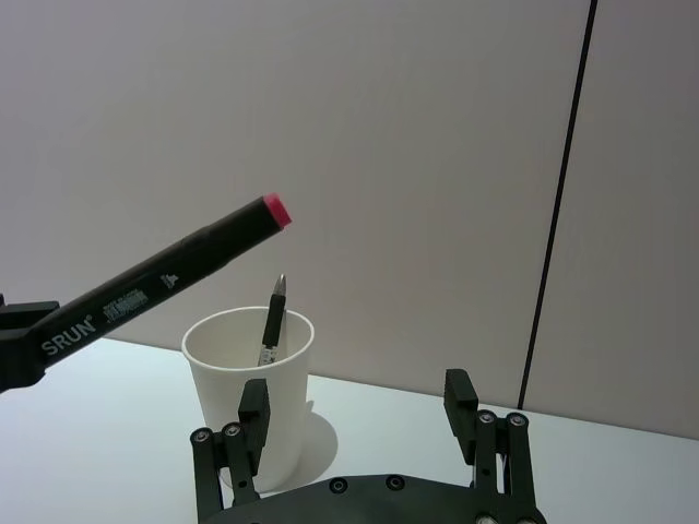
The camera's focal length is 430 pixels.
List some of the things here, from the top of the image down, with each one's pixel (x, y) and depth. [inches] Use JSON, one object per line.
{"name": "white cup", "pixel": [222, 350], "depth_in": 12.9}
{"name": "black pen", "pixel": [268, 355], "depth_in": 12.6}

